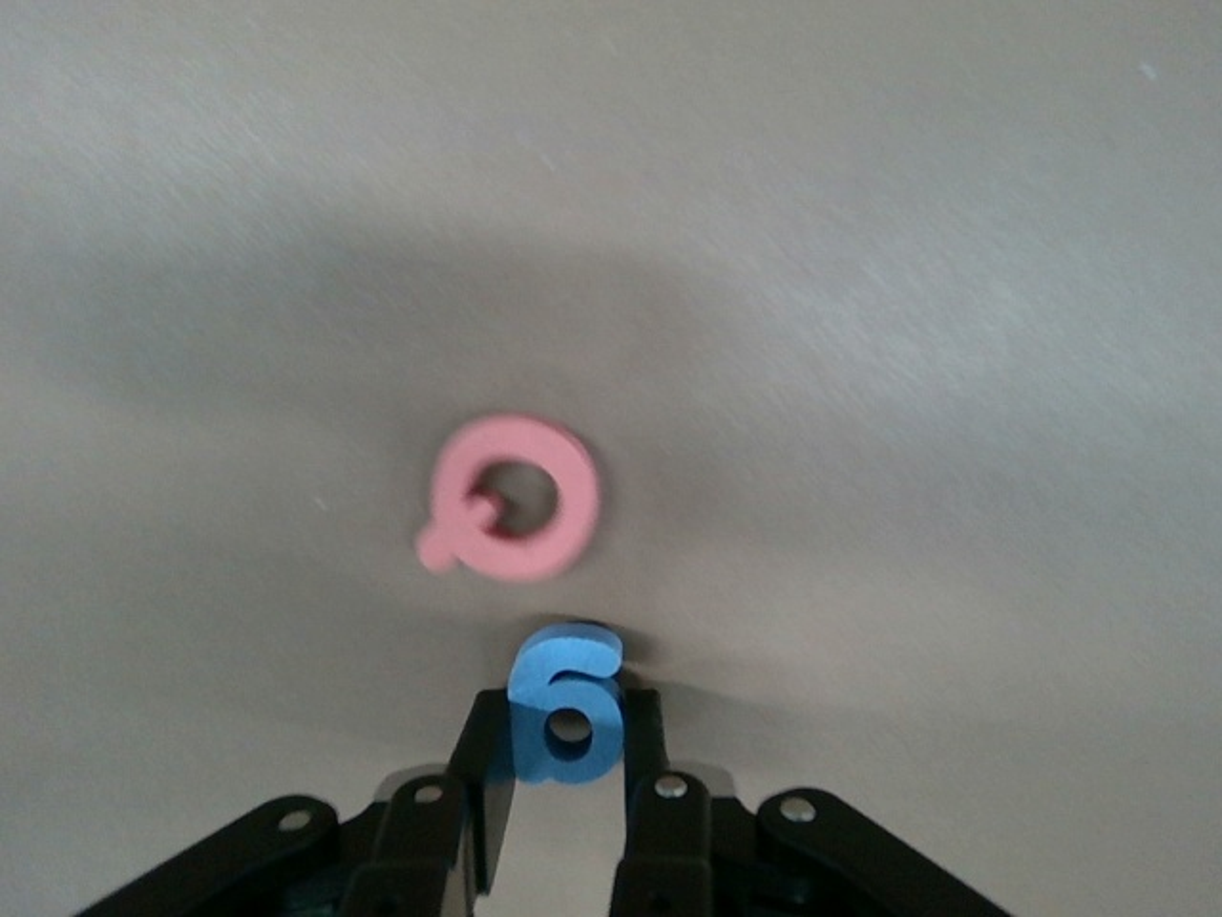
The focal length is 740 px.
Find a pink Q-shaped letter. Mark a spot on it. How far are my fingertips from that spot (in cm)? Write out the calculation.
Where the fingertips would meet: at (566, 730), depth ≈ 16.4 cm
Pink Q-shaped letter: at (461, 533), depth ≈ 14.8 cm
Ahead = object depth - fingertip depth = 14.8 - 16.4 = -1.6 cm
Right of the fingertips ≈ -2.0 cm
Down from the fingertips ≈ -4.5 cm
Distance = sqrt(ahead^2 + right^2 + down^2) = sqrt((-1.6)^2 + (-2.0)^2 + (-4.5)^2) = 5.2 cm
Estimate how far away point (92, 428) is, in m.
0.15
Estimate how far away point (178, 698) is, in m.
0.16
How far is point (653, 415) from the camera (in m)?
0.15
